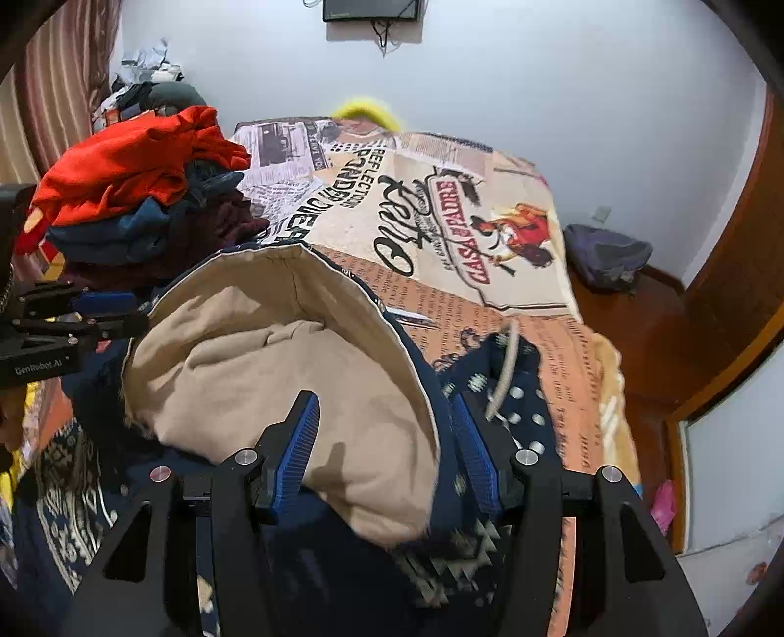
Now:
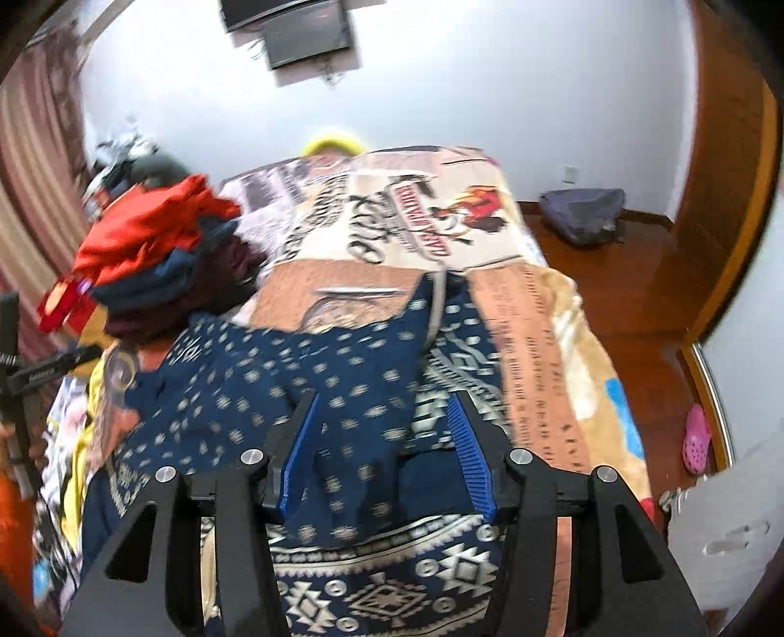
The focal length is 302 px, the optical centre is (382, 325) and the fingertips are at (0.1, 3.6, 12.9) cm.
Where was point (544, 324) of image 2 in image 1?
[595, 415]
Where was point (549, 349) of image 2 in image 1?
[596, 449]
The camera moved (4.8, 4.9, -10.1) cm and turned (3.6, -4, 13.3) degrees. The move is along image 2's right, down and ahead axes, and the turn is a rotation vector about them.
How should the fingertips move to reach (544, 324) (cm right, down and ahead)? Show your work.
Match in image 1: (595, 415)
Lens distortion: too large to triangulate
Estimated depth ≈ 30.3 cm
Right of the camera ≈ 18.1 cm
Down from the camera ≈ -0.2 cm
Offset = (right, down, depth) − fingertips = (18.1, -0.2, 30.3) − (0.1, 3.6, 12.9) = (18.0, -3.8, 17.4) cm
Between the fingers? no
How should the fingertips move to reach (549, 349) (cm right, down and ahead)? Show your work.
Match in image 1: (596, 449)
Lens distortion: too large to triangulate
Estimated depth ≈ 27.9 cm
Right of the camera ≈ 17.4 cm
Down from the camera ≈ 2.4 cm
Offset = (right, down, depth) − fingertips = (17.4, 2.4, 27.9) − (0.1, 3.6, 12.9) = (17.3, -1.2, 15.0) cm
Between the fingers? no
